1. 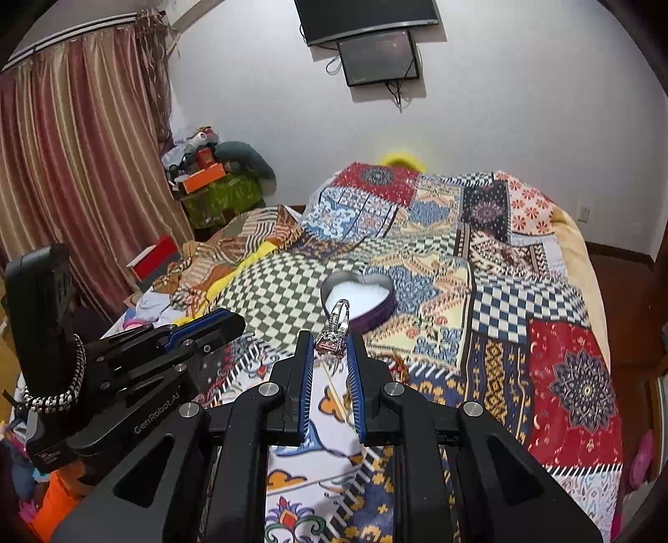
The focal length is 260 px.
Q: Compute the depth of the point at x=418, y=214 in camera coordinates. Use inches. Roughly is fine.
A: approx. 25in
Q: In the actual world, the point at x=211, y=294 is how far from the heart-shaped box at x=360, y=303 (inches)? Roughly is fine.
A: approx. 16in
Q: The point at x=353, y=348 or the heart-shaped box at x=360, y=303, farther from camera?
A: the heart-shaped box at x=360, y=303
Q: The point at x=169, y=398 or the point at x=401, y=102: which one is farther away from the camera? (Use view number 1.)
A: the point at x=401, y=102
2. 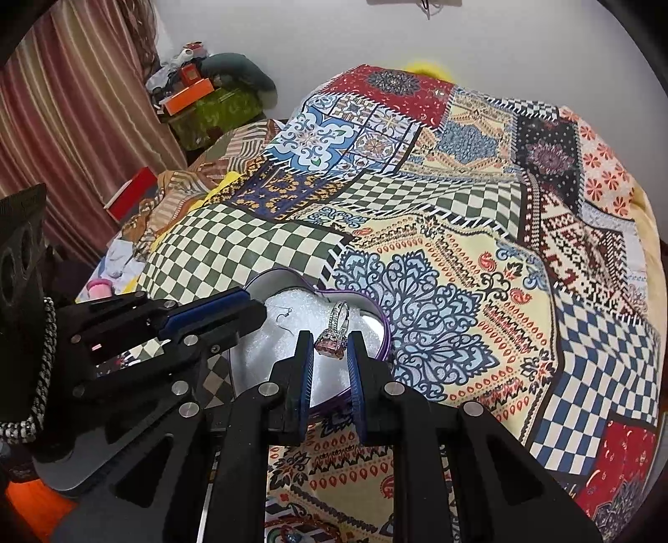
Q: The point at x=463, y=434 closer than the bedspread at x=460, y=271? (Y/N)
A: Y
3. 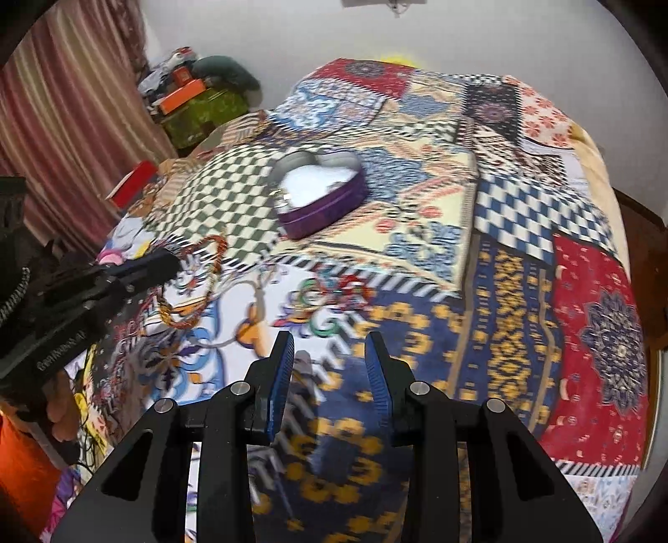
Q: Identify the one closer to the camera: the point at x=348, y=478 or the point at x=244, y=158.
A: the point at x=348, y=478
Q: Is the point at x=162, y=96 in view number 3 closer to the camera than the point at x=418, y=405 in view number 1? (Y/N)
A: N
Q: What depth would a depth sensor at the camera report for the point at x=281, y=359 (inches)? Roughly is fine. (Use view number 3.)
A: approx. 4in
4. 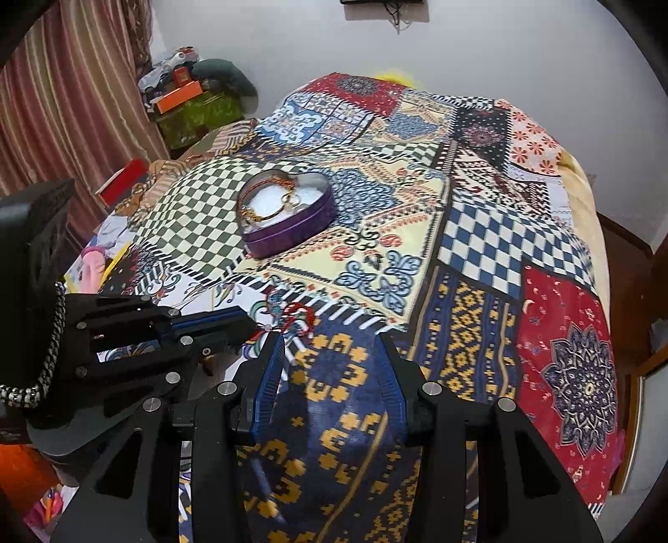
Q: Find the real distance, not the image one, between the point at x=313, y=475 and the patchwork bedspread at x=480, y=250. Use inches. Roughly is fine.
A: approx. 8in
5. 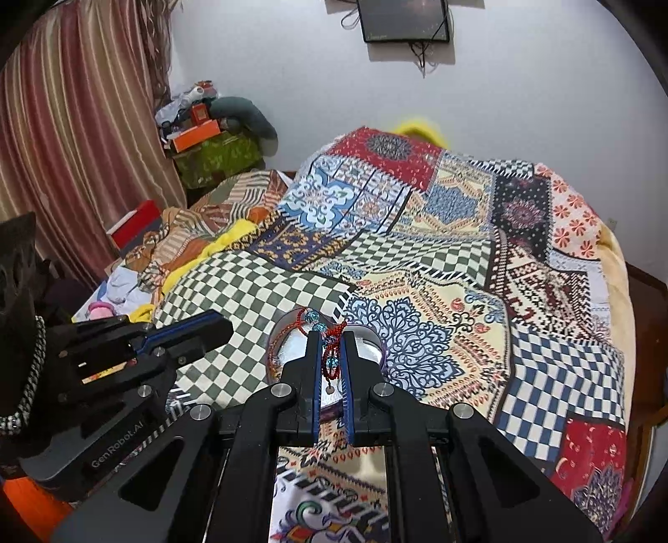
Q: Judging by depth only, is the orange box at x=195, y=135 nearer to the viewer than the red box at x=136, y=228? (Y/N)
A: N
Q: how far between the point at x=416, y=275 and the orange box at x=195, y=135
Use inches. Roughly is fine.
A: approx. 57in
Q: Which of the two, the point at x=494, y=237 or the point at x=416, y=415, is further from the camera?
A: the point at x=494, y=237
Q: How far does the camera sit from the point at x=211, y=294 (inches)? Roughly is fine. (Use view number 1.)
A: approx. 23in
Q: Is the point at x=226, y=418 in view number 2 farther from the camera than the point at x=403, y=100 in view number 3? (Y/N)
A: N
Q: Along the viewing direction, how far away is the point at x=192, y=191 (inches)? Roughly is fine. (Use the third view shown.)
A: approx. 13in
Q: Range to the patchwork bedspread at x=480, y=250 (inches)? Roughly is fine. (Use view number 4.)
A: approx. 8in
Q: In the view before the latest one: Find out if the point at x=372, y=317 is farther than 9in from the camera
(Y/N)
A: N
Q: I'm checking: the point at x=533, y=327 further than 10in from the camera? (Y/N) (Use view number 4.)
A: N
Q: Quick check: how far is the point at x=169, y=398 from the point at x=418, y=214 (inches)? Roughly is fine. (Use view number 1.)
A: approx. 27in
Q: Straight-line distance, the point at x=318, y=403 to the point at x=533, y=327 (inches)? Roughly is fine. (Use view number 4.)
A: approx. 7in
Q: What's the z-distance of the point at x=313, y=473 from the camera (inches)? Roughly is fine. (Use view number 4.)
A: approx. 4in
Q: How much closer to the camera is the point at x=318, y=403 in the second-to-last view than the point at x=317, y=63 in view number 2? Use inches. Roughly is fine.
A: 36in
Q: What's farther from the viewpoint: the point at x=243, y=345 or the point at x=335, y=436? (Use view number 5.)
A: the point at x=243, y=345
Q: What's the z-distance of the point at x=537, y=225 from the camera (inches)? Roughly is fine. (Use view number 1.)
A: approx. 19in
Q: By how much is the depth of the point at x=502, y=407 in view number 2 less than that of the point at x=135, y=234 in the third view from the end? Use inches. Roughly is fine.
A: 22in
